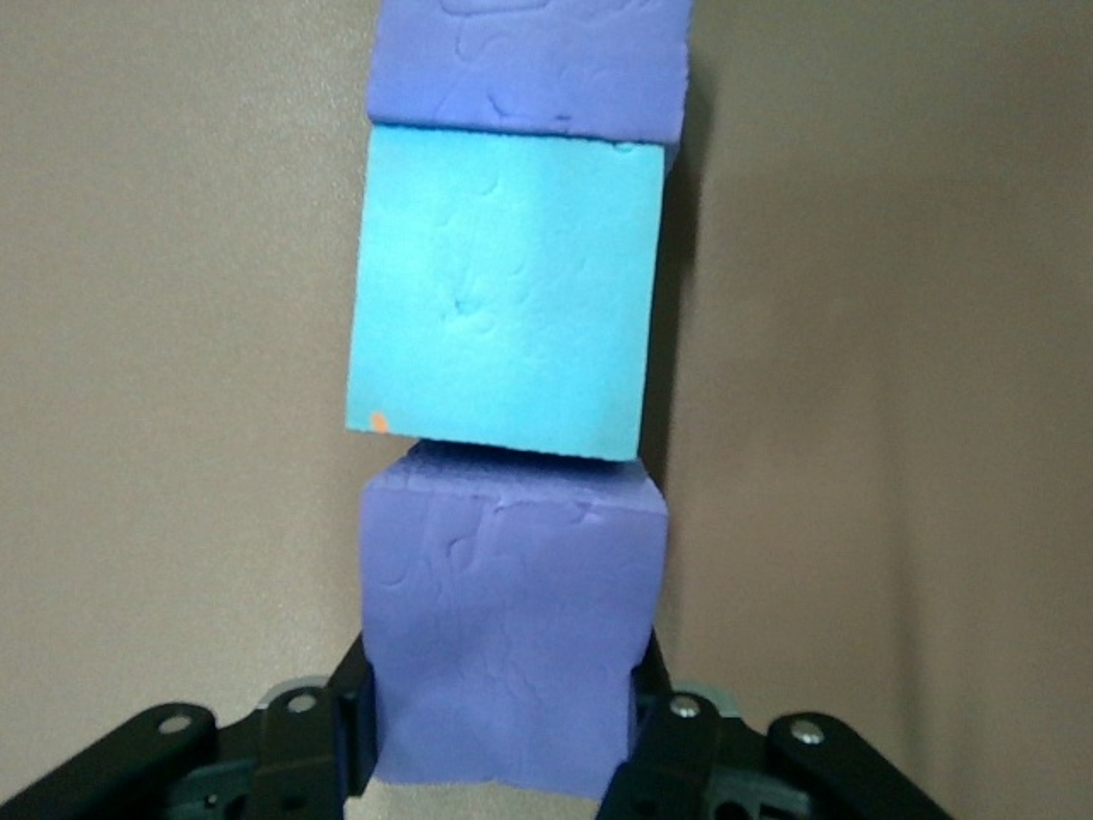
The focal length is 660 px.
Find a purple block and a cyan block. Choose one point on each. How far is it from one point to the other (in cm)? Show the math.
Purple block: at (514, 564), depth ≈ 12.6 cm
Cyan block: at (509, 246), depth ≈ 12.9 cm
Difference in the image plane ≈ 6.1 cm
Depth difference = 12.9 - 12.6 = 0.3 cm
Straight-line distance = sqrt(difference in the image plane^2 + depth difference^2) = sqrt(6.1^2 + 0.3^2) = 6.1 cm
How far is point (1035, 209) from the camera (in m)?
0.194
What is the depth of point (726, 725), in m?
0.119
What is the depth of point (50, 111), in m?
0.178
